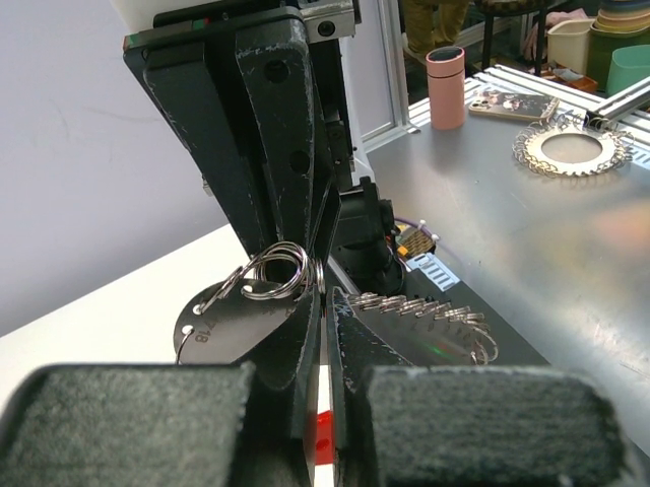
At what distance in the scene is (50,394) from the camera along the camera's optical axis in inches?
1.29

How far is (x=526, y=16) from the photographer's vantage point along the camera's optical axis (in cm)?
244.2

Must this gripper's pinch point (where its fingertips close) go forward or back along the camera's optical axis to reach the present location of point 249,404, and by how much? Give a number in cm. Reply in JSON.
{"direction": "back", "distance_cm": 11.6}

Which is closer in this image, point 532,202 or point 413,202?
point 532,202

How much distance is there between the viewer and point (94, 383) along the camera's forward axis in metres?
0.033

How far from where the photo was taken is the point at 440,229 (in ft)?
1.928

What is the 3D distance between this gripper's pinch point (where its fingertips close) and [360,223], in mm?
320

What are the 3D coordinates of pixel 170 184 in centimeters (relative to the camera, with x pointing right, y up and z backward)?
(-27.3, 11.4, -68.8)

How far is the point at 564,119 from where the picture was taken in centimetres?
69.2

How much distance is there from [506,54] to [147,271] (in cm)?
280.1

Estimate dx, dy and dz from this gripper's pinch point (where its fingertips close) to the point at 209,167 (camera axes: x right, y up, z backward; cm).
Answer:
(-4.3, 4.8, 0.0)

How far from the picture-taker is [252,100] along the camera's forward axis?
13.4 centimetres

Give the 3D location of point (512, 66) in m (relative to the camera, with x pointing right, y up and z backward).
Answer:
(1.159, 1.149, -2.472)

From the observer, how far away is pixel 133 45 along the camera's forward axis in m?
0.127

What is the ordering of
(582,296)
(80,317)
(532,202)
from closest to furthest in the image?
1. (582,296)
2. (532,202)
3. (80,317)

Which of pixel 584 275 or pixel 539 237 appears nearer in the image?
pixel 584 275

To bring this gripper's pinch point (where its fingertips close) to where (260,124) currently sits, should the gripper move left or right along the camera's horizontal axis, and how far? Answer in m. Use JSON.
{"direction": "left", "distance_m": 0.022}

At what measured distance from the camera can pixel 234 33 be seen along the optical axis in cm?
12.6

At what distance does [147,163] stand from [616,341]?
69.1 centimetres

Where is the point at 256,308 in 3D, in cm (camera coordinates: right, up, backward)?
(-2.8, -2.3, -15.8)

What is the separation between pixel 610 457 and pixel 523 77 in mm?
971

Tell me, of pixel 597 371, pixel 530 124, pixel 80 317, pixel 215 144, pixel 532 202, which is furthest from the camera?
pixel 530 124

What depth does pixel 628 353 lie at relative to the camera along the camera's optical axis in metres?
0.407

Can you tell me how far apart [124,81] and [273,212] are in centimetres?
55.0

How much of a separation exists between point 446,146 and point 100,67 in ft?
1.861

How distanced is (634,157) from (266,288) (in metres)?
0.671

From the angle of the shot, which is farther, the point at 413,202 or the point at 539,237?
the point at 413,202
